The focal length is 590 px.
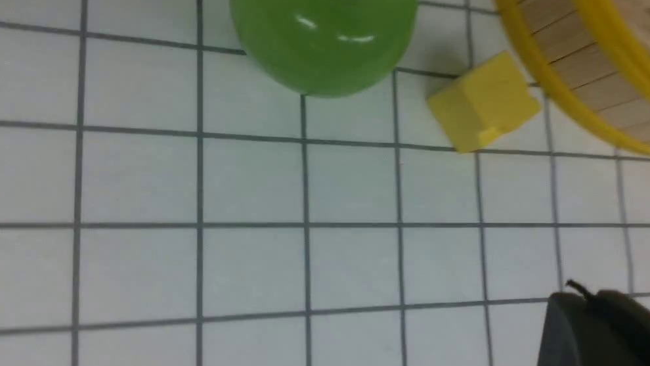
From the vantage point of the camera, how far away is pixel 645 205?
0.346m

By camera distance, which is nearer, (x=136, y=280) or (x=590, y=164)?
(x=136, y=280)

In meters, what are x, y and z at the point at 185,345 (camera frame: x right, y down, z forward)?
(-0.059, 0.069, 0.256)

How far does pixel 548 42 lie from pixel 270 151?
0.525 ft

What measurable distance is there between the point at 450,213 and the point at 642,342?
0.691 ft

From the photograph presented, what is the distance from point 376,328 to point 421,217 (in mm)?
60

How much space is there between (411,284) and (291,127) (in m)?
0.097

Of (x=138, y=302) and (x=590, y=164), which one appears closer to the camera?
(x=138, y=302)

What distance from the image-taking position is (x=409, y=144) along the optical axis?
302mm

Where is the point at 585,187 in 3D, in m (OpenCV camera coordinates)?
(0.149, 0.003, 0.333)

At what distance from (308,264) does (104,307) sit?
0.088 metres

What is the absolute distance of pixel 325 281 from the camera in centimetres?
27.8

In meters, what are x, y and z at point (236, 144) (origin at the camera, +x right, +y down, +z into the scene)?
(-0.040, -0.018, 0.274)

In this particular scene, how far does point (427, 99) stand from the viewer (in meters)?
0.306

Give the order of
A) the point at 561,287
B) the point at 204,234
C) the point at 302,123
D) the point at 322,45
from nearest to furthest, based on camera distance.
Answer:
1. the point at 322,45
2. the point at 204,234
3. the point at 302,123
4. the point at 561,287

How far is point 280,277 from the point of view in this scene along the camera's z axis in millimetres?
272

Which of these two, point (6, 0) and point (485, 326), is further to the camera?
point (485, 326)

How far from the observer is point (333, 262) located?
0.919ft

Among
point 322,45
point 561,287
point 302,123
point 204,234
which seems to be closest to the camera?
point 322,45

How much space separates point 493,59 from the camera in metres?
0.286

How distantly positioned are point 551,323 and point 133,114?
20.6 cm

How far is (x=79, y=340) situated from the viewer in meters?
0.244

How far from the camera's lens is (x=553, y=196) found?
1.071 feet
